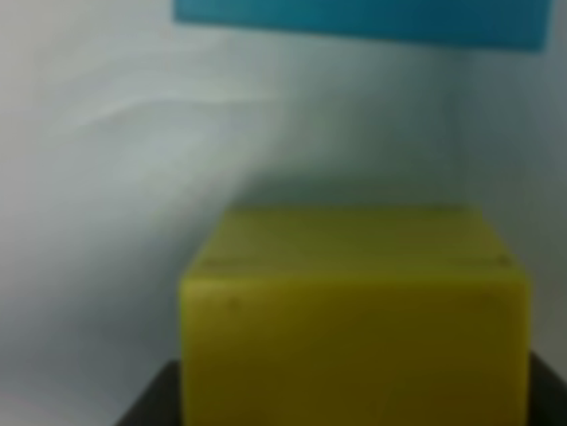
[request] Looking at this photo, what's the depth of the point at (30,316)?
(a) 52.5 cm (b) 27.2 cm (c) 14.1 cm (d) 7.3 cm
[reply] c
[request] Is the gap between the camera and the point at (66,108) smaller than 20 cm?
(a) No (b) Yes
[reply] b
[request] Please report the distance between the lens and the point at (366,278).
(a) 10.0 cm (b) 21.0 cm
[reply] a
